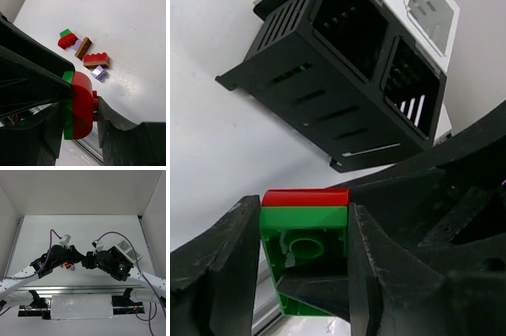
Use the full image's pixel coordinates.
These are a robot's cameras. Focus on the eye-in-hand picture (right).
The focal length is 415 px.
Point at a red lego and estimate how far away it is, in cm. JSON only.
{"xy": [306, 197], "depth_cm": 15.2}
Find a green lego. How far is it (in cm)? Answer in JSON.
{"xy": [299, 243], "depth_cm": 16.0}
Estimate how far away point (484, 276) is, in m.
0.034
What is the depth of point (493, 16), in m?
0.638
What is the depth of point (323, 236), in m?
0.154
